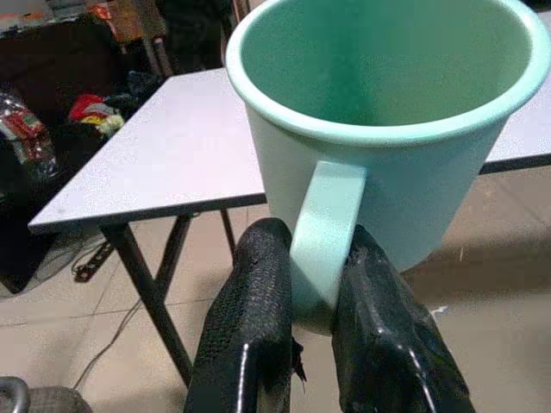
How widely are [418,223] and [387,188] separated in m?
0.028

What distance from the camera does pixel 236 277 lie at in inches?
2.78

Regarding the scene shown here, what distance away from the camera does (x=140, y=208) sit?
396mm

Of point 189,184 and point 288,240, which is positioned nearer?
point 288,240

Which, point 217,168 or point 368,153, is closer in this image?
point 368,153

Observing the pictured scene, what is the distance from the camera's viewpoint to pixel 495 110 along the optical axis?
71mm

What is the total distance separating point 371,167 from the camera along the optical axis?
0.078 metres

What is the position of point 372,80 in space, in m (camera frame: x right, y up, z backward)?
(0.038, 0.050, -0.138)

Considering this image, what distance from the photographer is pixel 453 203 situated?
106 mm

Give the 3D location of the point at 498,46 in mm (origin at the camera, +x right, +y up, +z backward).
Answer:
(60, 43, -92)

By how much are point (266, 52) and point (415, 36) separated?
50 millimetres

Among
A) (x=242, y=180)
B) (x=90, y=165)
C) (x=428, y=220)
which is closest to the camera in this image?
(x=428, y=220)

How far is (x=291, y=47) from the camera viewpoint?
121 mm

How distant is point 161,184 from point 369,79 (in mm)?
342

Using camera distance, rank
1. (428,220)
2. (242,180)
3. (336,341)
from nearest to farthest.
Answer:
(336,341) → (428,220) → (242,180)

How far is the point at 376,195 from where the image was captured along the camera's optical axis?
8.6 centimetres

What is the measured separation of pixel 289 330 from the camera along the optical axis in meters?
0.062

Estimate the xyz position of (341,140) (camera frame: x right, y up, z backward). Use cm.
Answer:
(1.3, 1.4, -7.2)

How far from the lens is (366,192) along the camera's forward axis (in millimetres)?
85

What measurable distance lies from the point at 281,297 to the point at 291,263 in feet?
0.037

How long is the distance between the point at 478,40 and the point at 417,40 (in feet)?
0.073

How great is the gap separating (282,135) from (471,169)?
50mm
